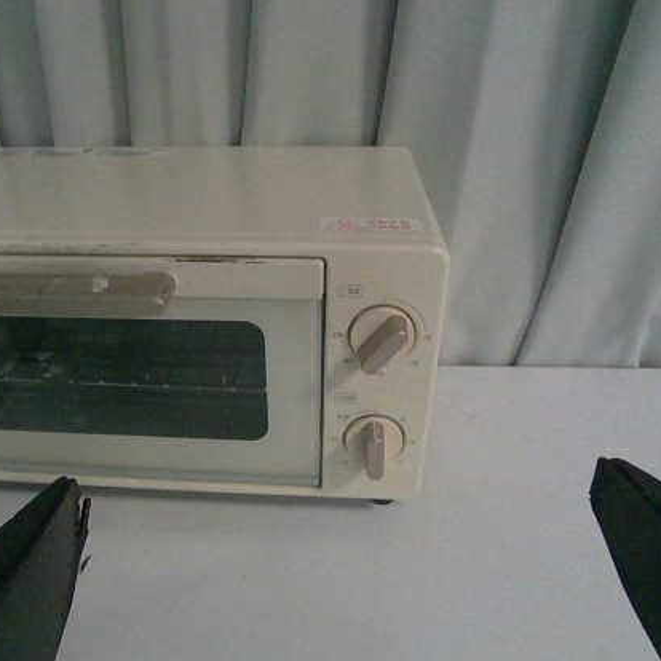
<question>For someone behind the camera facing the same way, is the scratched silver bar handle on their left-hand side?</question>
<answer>Yes.</answer>
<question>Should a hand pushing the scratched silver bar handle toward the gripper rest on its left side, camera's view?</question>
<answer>Yes.</answer>
